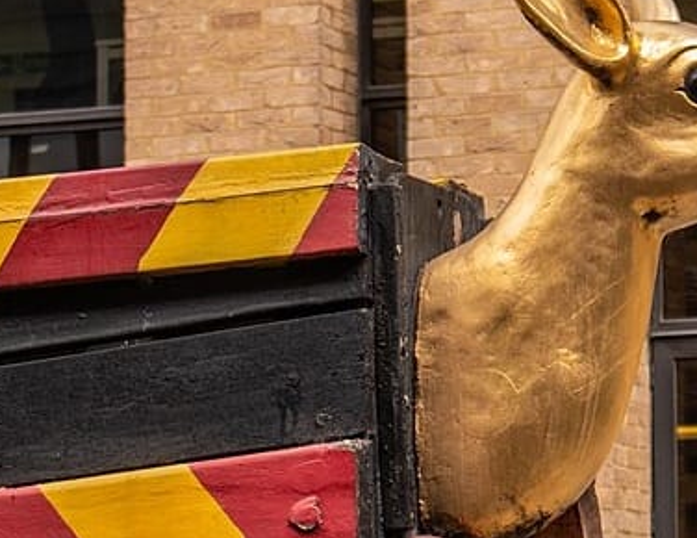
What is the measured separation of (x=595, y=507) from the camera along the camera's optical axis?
419cm

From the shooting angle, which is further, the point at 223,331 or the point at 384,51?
the point at 384,51

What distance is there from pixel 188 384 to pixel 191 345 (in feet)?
0.18

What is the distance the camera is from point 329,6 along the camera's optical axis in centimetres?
1033

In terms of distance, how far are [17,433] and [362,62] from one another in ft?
22.8

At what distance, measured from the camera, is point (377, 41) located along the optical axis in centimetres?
1068

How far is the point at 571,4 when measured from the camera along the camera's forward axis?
4000 mm

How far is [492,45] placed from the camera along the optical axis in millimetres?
9985

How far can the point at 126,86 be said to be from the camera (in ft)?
34.6

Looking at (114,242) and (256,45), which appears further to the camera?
(256,45)

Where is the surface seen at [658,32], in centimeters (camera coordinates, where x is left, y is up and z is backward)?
(-48, 37, -410)

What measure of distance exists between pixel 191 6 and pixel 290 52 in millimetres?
492

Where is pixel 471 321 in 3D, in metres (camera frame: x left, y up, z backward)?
(-0.18, -0.08, -3.82)

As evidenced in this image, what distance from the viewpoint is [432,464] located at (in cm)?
377

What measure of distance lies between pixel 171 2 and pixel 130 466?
6919mm

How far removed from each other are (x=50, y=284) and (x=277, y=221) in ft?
1.12

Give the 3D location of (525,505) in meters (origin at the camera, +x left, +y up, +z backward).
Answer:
(-0.26, -0.34, -3.83)

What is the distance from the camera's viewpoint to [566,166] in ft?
13.1

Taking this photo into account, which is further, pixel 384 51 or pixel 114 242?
pixel 384 51

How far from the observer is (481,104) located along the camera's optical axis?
32.6 feet

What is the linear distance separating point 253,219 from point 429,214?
1.04ft
